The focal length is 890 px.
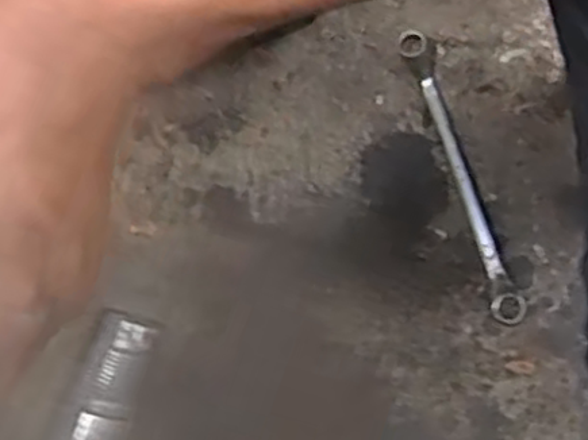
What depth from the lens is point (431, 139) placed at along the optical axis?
2.379 feet

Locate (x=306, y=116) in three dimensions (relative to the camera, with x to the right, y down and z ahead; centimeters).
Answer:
(1.3, -8.6, 75.7)

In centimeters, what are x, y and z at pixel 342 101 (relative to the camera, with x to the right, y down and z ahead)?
(4.2, -9.8, 75.1)

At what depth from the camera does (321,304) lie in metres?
0.738

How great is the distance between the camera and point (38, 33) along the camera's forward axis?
271 millimetres

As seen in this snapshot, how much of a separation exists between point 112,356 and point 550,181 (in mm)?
457

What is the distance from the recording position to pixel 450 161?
2.330 ft

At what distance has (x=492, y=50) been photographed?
71.8cm

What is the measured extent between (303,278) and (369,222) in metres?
0.068

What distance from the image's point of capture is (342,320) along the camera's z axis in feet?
2.405

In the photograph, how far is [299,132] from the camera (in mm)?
758

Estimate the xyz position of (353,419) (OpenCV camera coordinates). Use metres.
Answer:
(0.051, 0.153, 0.720)

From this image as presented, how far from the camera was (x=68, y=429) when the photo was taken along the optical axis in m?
0.324

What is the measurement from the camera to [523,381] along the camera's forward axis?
690 mm
